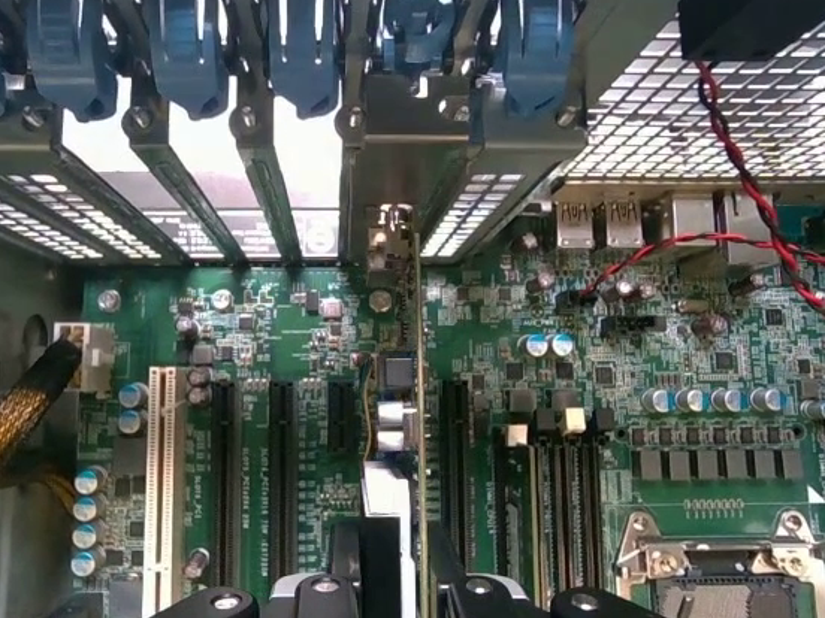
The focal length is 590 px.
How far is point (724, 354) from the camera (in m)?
0.219
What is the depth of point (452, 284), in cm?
22.1
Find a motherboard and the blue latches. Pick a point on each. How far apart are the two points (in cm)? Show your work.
Motherboard: at (618, 344), depth ~ 21.9 cm
Blue latches: at (304, 45), depth ~ 9.8 cm
Offset across the image ~ 12.2 cm
Depth offset = 21.9 - 9.8 = 12.1 cm
Total distance = sqrt(offset across the image**2 + depth offset**2) = sqrt(12.2**2 + 12.1**2) = 17.2 cm
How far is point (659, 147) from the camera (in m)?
0.164
